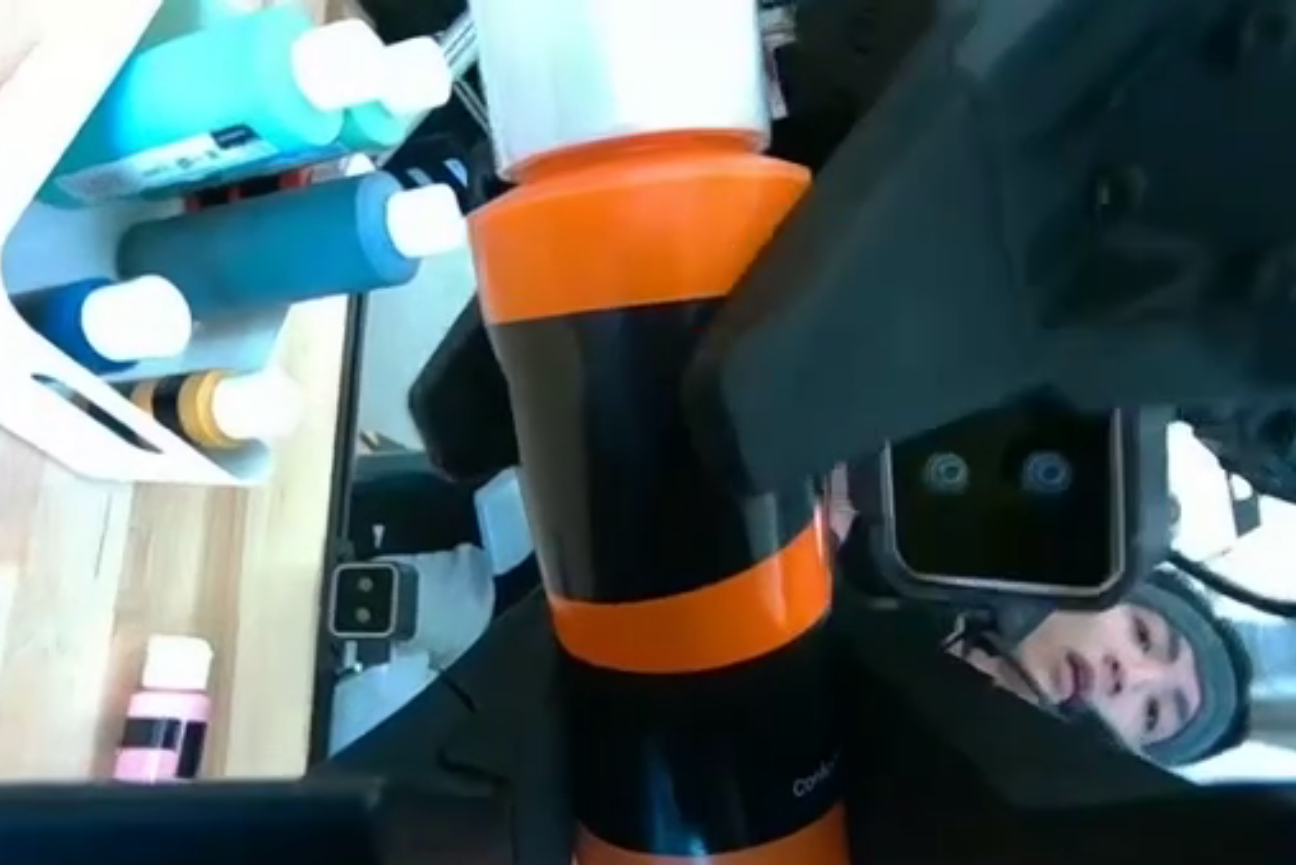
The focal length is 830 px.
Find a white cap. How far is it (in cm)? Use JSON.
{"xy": [600, 67], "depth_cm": 6.9}
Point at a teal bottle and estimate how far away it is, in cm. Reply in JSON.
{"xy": [233, 98], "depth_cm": 29.8}
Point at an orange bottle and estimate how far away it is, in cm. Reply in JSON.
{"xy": [687, 565], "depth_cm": 7.5}
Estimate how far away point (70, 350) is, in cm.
28.2
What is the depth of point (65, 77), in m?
0.313
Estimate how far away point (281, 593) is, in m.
0.476
